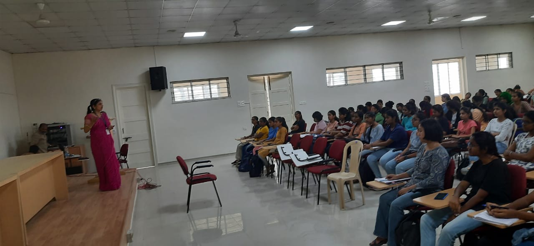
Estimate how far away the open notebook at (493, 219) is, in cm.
224.6
